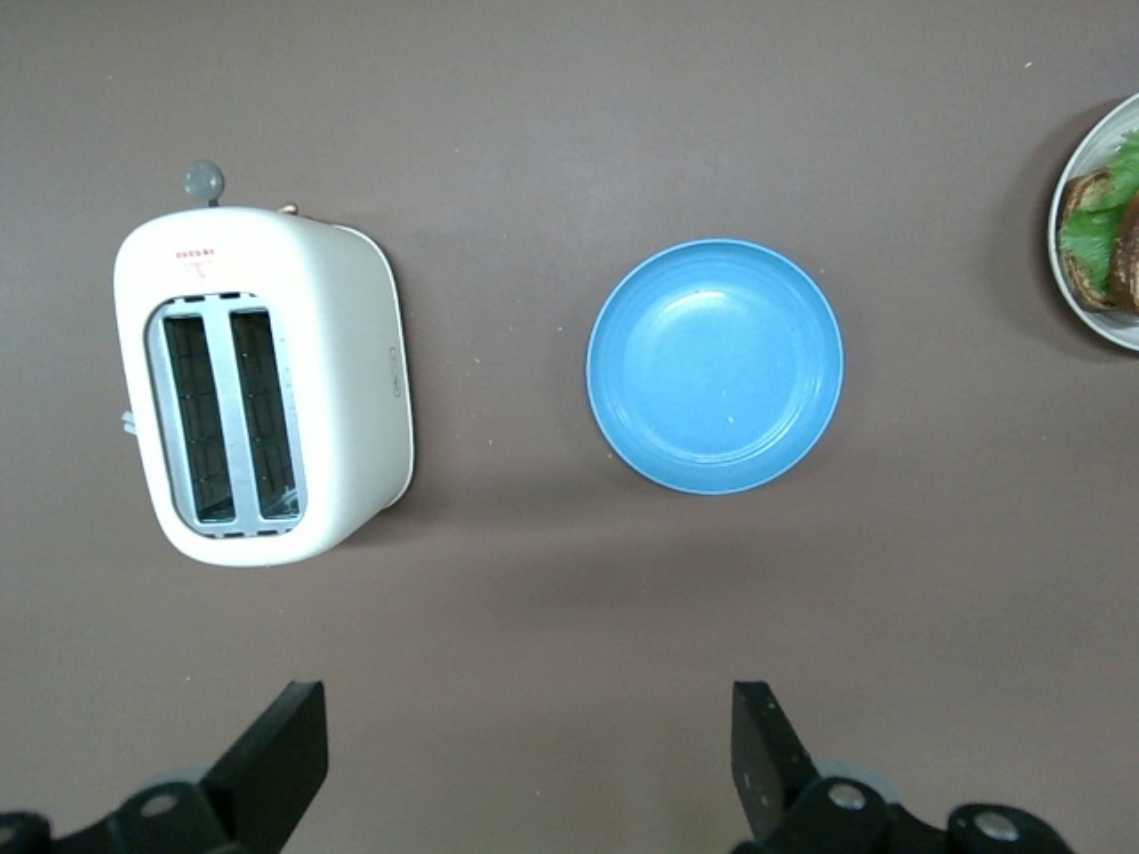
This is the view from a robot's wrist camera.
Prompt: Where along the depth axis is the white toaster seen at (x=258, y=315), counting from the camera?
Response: 16.7 inches.

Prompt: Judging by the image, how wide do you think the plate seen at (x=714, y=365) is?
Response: About 7.7 inches, judging by the image.

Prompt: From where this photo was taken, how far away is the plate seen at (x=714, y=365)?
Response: About 21.6 inches from the camera.

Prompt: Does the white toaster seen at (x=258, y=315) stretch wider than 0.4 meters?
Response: No.

